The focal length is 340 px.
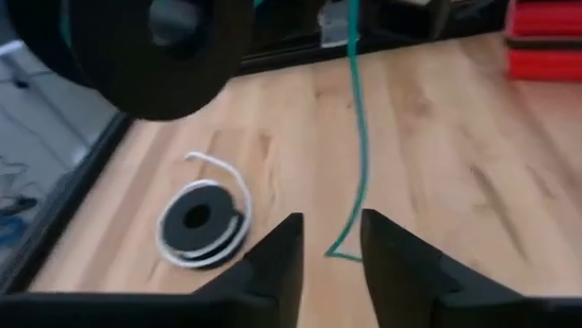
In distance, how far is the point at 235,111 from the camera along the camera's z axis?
0.454 meters

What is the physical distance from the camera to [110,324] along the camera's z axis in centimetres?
3.5

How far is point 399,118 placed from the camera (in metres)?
0.367

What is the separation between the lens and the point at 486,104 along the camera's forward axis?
0.347 meters

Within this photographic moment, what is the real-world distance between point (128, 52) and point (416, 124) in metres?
0.312

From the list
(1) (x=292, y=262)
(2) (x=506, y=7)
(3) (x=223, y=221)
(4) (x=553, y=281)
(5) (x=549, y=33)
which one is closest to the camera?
(1) (x=292, y=262)

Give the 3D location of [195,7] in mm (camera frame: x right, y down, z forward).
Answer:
(-31, -51, 113)

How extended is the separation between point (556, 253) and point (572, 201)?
51 mm

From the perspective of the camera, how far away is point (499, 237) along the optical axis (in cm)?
25.0

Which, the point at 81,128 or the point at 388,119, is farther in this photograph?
the point at 81,128

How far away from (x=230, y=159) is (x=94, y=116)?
6.937 ft

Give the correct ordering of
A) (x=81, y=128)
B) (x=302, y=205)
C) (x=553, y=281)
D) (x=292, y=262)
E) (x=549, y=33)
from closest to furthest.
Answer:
(x=292, y=262), (x=553, y=281), (x=302, y=205), (x=549, y=33), (x=81, y=128)

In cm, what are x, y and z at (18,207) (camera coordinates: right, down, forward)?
(-130.7, 20.9, 168.3)

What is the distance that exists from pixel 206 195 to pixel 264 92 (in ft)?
0.670

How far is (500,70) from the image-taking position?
0.378m

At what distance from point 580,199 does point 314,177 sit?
219 mm

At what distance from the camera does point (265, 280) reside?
0.062 metres

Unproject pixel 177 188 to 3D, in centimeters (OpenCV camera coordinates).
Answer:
(-12.3, 2.7, 37.9)

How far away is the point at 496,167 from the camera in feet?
0.958

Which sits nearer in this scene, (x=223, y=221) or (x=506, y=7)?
(x=223, y=221)

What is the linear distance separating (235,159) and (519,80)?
32.2 cm

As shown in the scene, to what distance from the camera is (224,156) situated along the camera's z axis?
1.304 feet

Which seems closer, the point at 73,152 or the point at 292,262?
the point at 292,262
